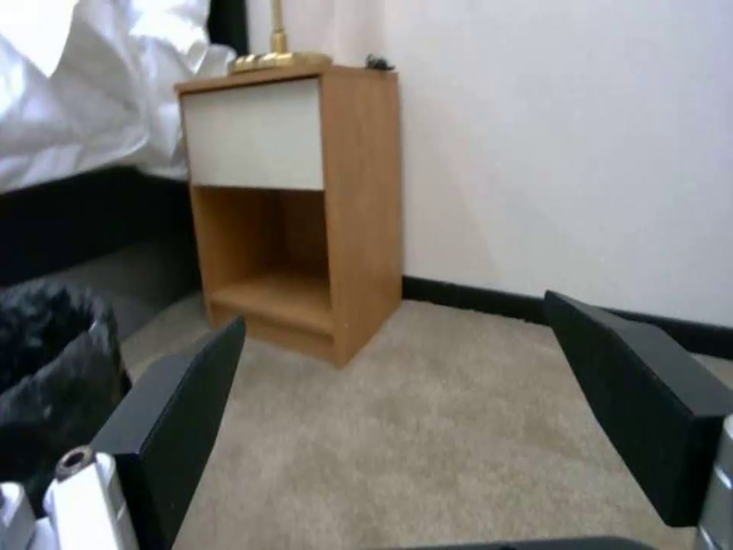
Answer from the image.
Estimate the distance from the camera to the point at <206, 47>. 959 millimeters.
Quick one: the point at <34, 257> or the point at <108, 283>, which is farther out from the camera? The point at <108, 283>.
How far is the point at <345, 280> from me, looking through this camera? 750 millimeters.
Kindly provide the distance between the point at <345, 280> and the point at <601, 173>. 532 millimeters.
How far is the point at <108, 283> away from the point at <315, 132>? 577 millimeters.
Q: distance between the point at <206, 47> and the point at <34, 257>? 530 millimeters.
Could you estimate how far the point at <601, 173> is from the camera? 743 millimeters.
